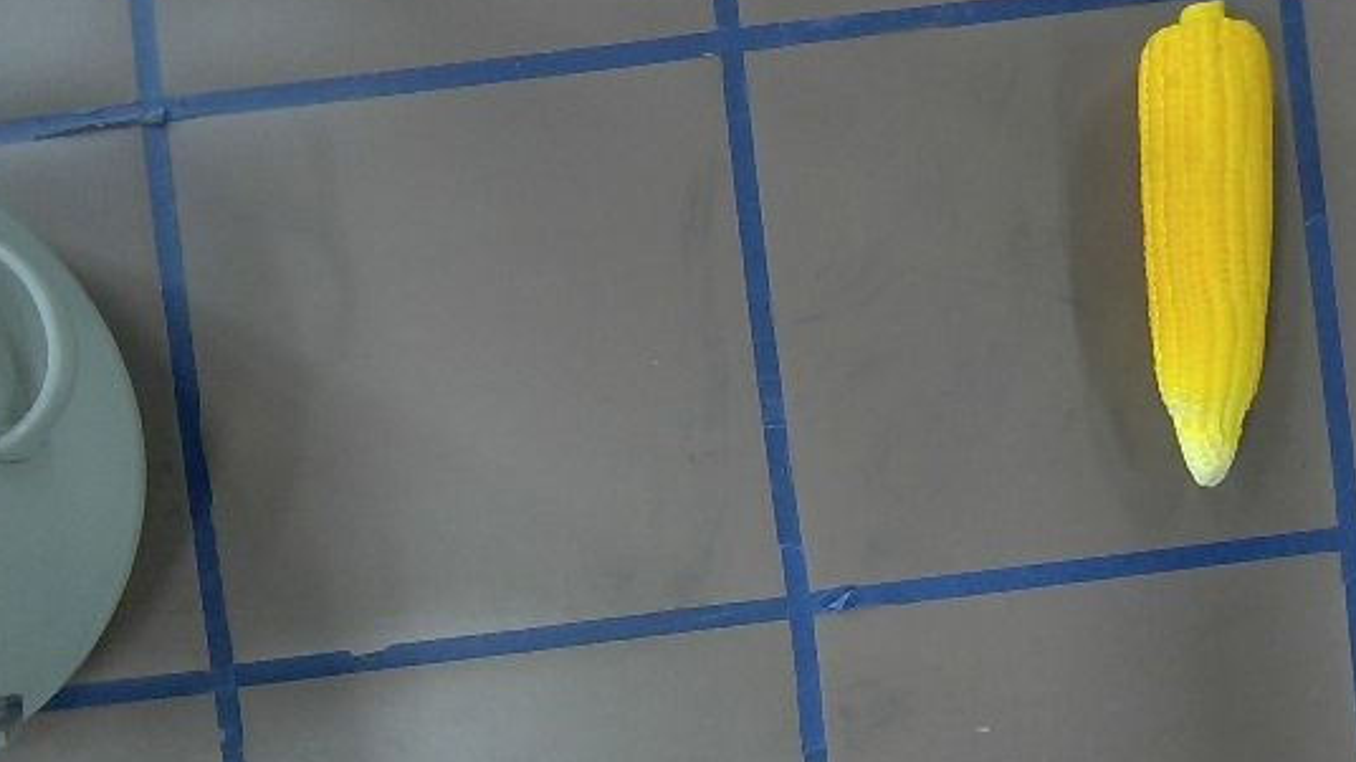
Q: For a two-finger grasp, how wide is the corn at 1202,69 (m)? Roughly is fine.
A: Around 0.05 metres
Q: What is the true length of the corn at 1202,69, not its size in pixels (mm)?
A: Around 187 millimetres
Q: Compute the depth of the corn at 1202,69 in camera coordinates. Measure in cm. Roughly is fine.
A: Around 45 centimetres
